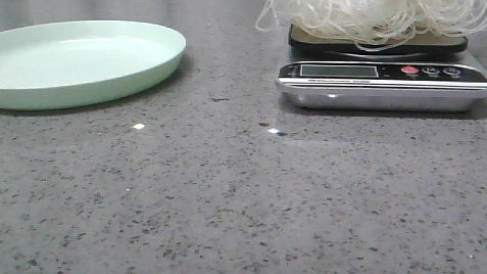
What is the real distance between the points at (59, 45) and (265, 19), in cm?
42.7
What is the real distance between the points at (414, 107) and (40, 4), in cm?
66.7
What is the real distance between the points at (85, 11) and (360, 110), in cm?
61.3
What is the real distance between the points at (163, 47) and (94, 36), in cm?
8.0
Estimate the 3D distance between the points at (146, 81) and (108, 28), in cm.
16.1
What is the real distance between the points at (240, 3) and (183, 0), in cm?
10.7
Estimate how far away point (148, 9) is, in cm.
77.8
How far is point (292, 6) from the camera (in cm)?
38.3
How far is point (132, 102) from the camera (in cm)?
35.9
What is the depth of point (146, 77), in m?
0.36
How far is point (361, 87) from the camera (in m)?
0.34
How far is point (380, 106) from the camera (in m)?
0.33
